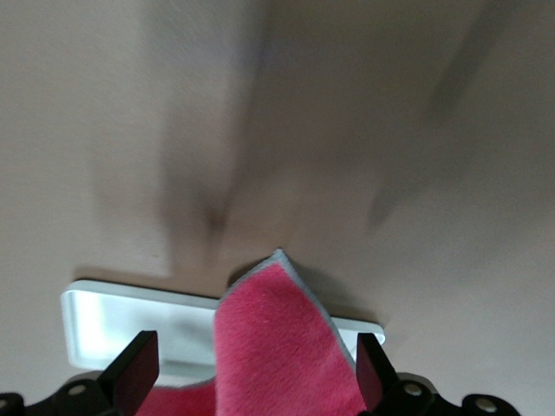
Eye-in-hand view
Q1. gripper has to go left to reach the small white flat tray at (131, 316)?
A1. yep

Q2. Looking at this photo, what's the depth of the fuzzy crimson-pink cloth at (277, 355)? Report lengths in cm.
A2. 19.5

Q3. Is the gripper's aim off the fuzzy crimson-pink cloth at (277, 355) by no more than 1cm?
A3. nope

